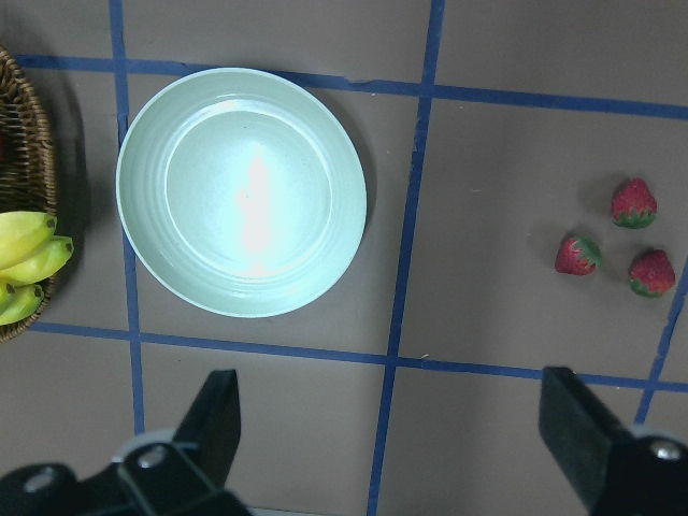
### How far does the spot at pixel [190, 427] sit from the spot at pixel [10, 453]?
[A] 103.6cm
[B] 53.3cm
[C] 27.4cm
[B]

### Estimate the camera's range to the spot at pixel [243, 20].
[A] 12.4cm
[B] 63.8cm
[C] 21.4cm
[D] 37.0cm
[D]

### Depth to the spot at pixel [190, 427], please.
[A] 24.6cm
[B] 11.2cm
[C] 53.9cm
[B]

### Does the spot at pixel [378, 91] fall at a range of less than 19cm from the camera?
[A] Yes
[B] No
[B]

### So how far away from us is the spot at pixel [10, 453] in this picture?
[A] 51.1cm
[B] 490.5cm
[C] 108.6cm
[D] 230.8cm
[A]

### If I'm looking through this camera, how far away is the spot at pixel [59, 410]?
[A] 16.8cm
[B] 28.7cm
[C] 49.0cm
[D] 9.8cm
[C]

